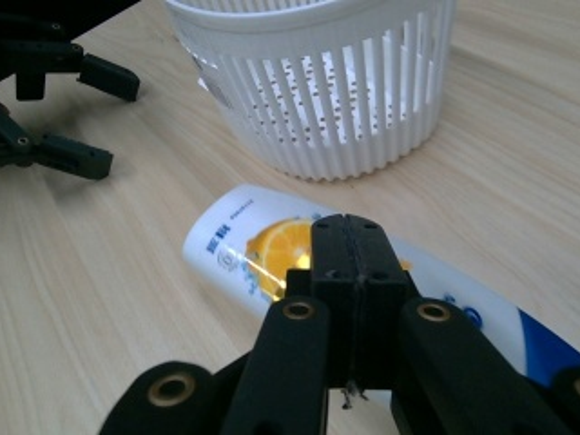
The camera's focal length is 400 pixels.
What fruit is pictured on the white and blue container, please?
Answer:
It has a picture of a cut yellow-orange citrus fruit on it.
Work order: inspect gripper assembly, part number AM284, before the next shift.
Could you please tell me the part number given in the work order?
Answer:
The part number given is AM284.
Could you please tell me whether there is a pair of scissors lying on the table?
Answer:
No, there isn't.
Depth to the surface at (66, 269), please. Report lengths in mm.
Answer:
235 mm
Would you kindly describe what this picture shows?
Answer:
A black robotic gripper is held over a white and blue container lying on a light wood-grain surface, with a slotted white plastic basket behind it and another black gripper at the upper left.
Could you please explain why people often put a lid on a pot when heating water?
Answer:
A lid keeps heat and steam in, so the water boils sooner and uses less energy.
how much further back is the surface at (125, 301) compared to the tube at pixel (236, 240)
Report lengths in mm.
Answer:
40 mm
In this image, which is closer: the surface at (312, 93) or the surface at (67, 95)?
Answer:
the surface at (312, 93)
